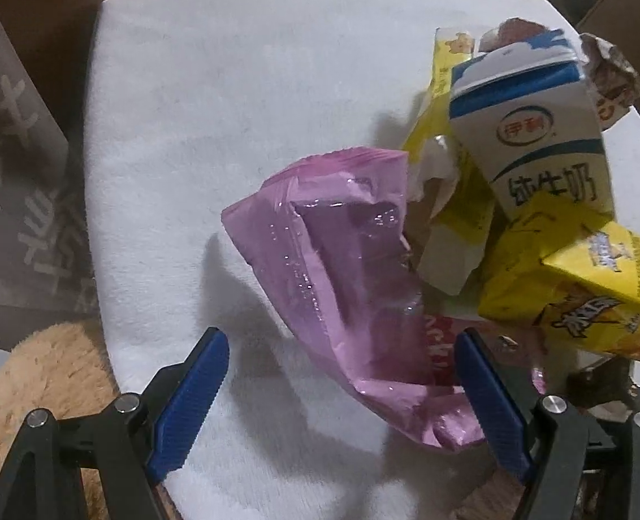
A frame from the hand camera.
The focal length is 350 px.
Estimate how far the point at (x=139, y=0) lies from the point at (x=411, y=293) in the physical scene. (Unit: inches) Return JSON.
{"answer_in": 10.4}

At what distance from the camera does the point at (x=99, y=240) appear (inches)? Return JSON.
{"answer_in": 5.1}

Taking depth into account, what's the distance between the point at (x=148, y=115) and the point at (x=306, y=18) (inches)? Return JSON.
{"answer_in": 4.7}

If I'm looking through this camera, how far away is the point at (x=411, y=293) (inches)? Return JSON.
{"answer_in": 4.1}

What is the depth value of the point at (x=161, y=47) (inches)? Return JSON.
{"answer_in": 6.5}

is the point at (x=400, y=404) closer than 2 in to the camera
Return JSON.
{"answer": false}

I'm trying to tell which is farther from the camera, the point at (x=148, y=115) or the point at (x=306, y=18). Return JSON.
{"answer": "point at (x=306, y=18)"}

